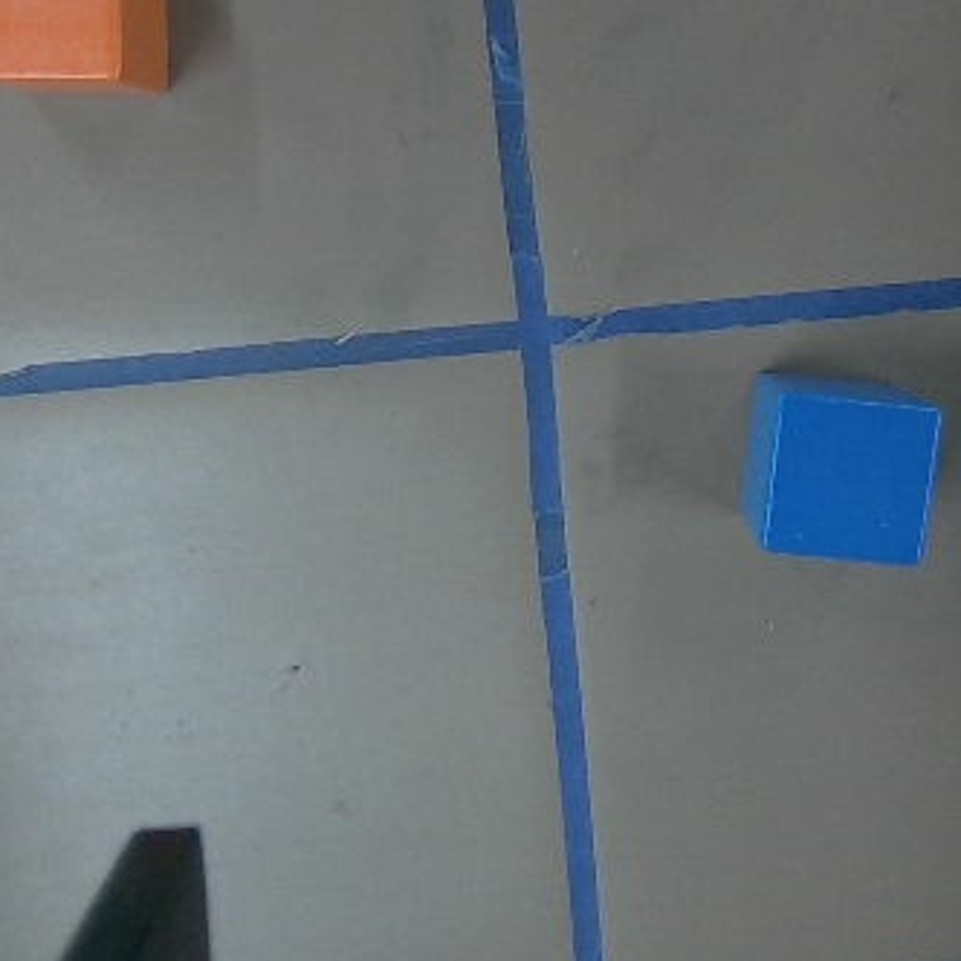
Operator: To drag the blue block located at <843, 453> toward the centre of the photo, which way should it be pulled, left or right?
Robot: Left
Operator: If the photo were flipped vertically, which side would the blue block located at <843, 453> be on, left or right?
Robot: Right
